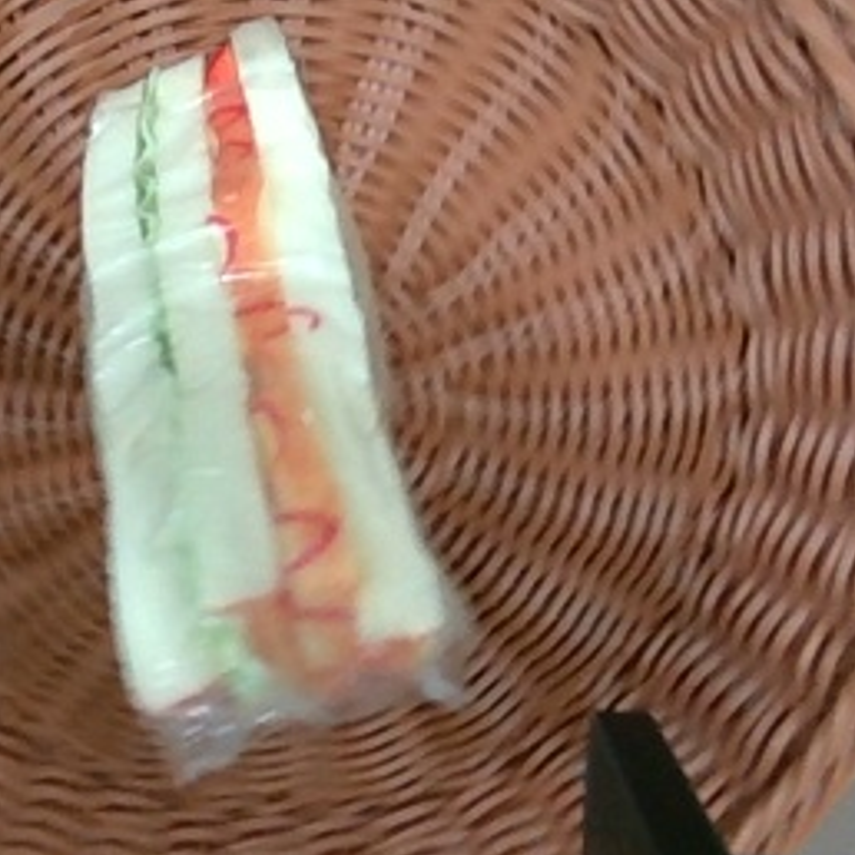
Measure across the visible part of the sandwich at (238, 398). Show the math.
Real span ≈ 5.0 cm
Edge pixels: (98, 442), (376, 356)
Apparent span = √((376 - 98)² + (442 - 356)²) = 291 px
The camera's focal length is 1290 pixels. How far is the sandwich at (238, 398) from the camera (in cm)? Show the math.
Depth = focal length × real span / apparent span = 1290 × 5.0 / 291 = 22.2 cm
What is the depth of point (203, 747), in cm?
19.7
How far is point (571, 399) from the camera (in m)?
0.30
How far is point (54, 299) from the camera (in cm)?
30.6
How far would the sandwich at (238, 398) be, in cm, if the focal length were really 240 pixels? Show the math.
Depth = focal length × real span / apparent span = 240 × 5.0 / 291 = 4.1 cm
